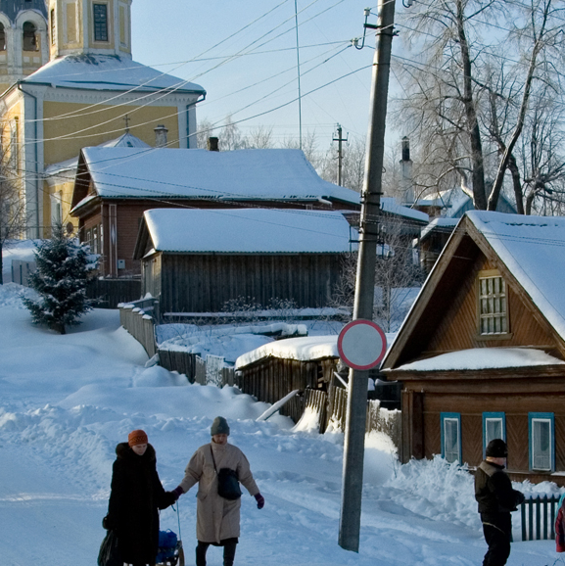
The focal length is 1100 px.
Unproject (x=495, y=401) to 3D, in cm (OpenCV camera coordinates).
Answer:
(382, 213, 1968)

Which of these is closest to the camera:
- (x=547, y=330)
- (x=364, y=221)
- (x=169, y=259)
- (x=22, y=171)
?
(x=364, y=221)

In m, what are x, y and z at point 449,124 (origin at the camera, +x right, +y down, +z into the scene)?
(5.96, -5.63, 38.84)

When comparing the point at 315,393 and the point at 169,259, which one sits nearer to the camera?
the point at 315,393

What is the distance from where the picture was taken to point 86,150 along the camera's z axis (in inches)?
1841

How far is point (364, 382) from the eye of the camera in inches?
517

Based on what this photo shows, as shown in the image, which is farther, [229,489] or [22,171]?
[22,171]

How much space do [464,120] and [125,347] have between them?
14.3m

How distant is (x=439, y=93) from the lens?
126ft

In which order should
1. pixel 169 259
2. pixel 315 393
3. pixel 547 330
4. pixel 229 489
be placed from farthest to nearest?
1. pixel 169 259
2. pixel 315 393
3. pixel 547 330
4. pixel 229 489

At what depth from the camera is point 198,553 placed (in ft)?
35.8

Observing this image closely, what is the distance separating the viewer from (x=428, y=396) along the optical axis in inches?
850

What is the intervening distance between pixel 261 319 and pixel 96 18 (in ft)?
111

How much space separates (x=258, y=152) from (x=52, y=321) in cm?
1460

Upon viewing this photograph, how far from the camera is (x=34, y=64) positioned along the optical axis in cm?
7438

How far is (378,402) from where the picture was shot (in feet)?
75.4

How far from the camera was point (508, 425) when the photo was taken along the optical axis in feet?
63.7

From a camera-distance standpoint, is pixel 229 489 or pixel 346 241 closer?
pixel 229 489

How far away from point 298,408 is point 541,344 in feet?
25.5

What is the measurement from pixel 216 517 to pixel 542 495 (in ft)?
25.8

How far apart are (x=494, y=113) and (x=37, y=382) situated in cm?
1920

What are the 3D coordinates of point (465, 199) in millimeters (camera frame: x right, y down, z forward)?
(10011, -4576, 59774)

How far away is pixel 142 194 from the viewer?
44.1 meters
